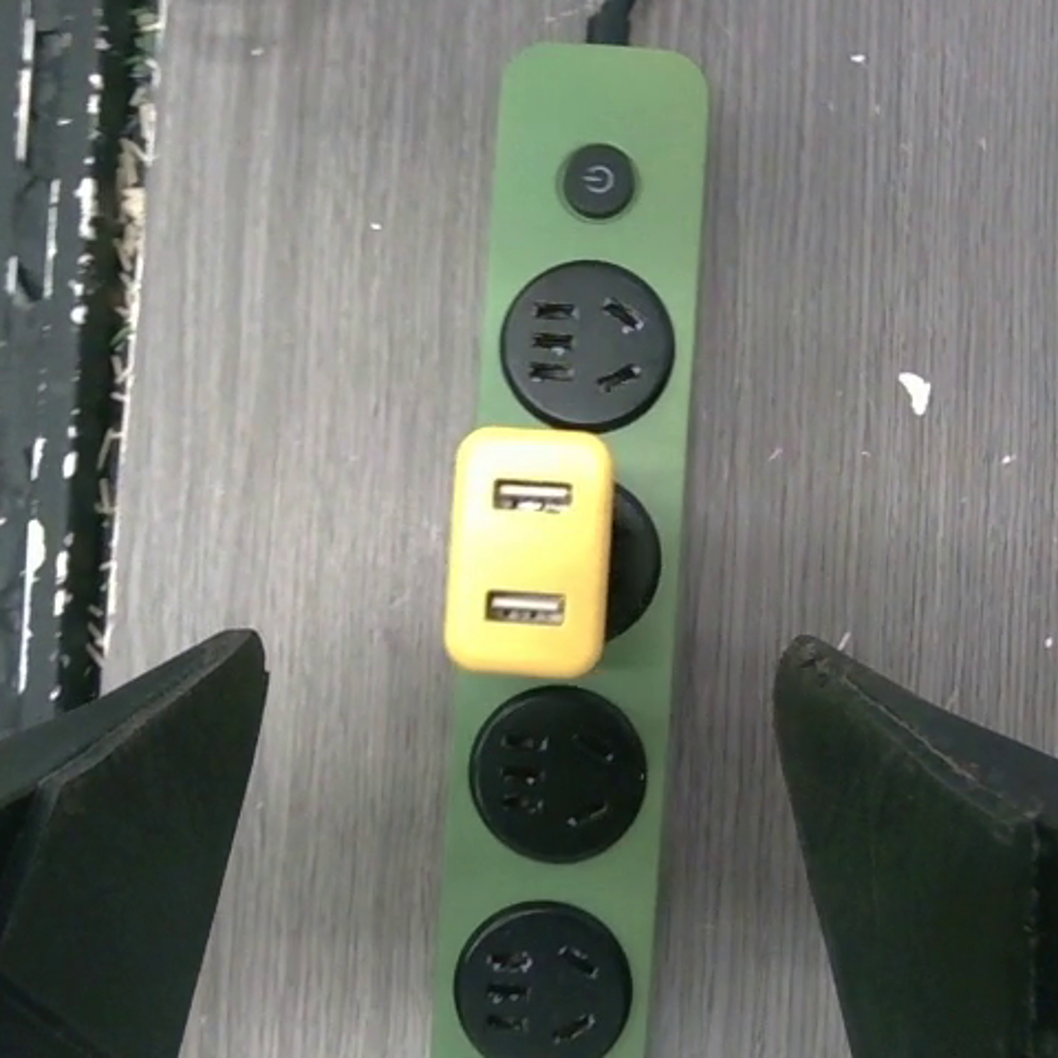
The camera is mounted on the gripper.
The yellow plug has a width of 2.5cm.
Measured from the camera, the closer of the yellow plug and the green power strip is the yellow plug.
A ruler laid along the yellow plug would read about 3.9cm.
